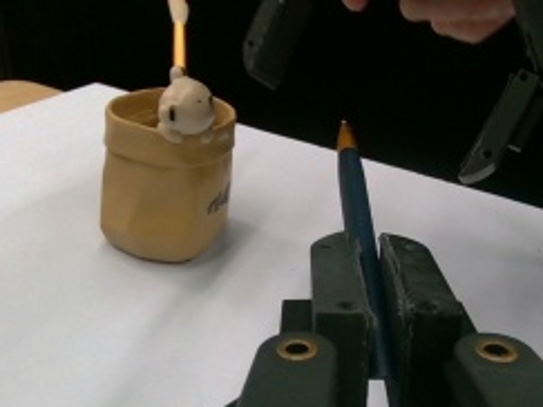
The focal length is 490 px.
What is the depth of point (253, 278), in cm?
28.6
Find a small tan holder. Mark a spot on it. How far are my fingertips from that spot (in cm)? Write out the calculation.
Where the fingertips would meet: at (358, 300), depth ≈ 11.4 cm
Small tan holder: at (168, 180), depth ≈ 25.4 cm
Ahead = object depth - fingertip depth = 25.4 - 11.4 = 14.0 cm
Right of the fingertips ≈ -8.7 cm
Down from the fingertips ≈ -5.4 cm
Distance = √(ahead² + right² + down²) = √(14.0² + (-8.7)² + (-5.4)²) = 17.3 cm
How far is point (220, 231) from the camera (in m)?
0.299
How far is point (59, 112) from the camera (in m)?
0.427
